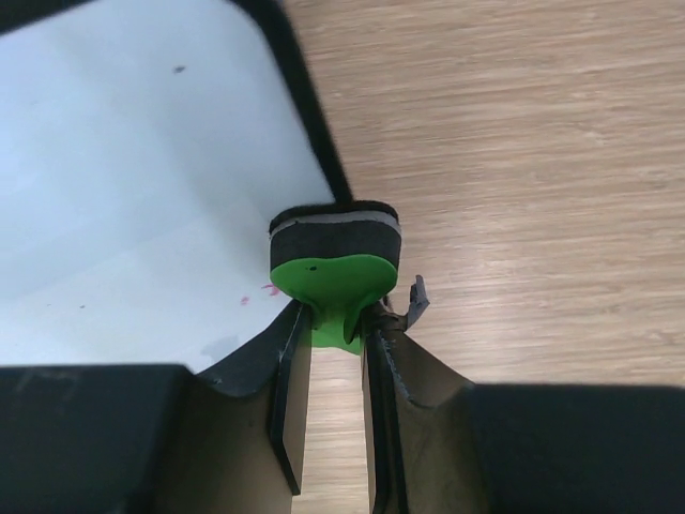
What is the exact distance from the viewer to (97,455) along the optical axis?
0.03 m

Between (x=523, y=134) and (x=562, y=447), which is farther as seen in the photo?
(x=523, y=134)

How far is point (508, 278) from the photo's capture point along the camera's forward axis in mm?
253

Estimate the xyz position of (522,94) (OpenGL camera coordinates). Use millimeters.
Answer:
(105, 95, -245)

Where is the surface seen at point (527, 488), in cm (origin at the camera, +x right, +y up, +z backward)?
(1.3, -1.7, -3.0)

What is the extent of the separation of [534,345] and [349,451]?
0.13 meters

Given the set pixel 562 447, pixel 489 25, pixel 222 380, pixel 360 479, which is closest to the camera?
pixel 562 447

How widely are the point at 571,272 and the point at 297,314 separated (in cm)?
19.8

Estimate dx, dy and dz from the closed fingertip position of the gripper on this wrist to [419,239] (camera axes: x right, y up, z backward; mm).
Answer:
(48, 28, -105)

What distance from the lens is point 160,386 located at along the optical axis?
1.47 inches

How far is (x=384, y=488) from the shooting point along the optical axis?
0.09 meters

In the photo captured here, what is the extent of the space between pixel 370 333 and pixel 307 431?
18.1 centimetres

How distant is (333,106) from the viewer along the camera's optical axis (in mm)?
253

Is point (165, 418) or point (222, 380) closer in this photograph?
point (165, 418)

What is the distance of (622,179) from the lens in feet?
0.80

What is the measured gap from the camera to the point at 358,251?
0.12 meters

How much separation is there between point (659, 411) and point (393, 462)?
0.170ft

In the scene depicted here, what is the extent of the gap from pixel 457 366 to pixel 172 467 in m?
0.24

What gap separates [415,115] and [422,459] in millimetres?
227

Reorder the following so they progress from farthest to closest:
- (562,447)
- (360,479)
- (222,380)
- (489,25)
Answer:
(360,479) → (489,25) → (222,380) → (562,447)

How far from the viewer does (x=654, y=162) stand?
242 millimetres

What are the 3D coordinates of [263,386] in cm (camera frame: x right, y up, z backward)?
(-1.4, -2.2, -7.1)

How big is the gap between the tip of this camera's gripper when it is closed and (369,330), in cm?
3.4

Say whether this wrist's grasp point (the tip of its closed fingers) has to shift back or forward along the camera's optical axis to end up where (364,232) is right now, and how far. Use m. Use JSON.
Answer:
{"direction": "back", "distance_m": 0.031}

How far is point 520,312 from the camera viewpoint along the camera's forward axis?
0.25m

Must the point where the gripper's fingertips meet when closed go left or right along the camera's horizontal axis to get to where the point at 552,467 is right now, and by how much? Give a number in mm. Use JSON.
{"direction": "right", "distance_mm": 18}

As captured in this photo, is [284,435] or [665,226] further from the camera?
[665,226]
